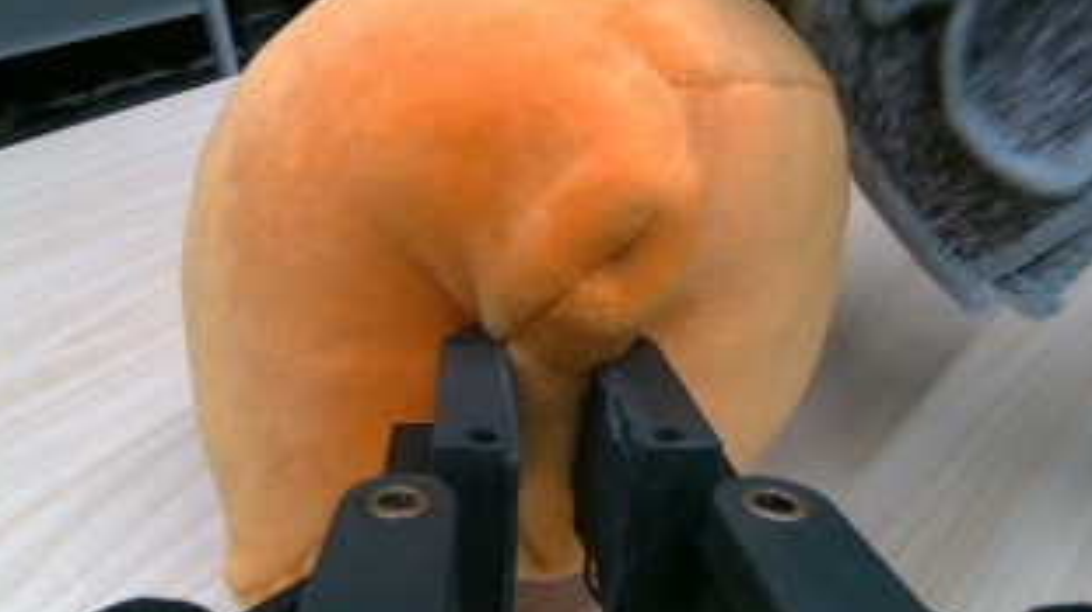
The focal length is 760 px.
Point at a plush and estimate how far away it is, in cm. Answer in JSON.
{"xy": [523, 148], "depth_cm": 9.0}
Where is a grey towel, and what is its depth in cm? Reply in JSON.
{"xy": [1023, 68], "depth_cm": 13.6}
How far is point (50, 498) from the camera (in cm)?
18.5
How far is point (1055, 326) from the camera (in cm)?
22.1
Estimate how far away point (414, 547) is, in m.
0.06
